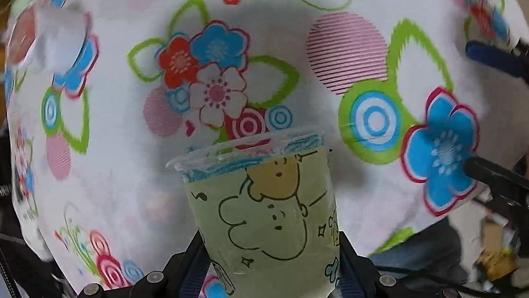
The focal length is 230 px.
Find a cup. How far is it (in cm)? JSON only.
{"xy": [261, 198], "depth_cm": 7.7}
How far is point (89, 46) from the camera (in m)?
0.143
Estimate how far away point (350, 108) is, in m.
0.138
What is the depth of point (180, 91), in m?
0.146
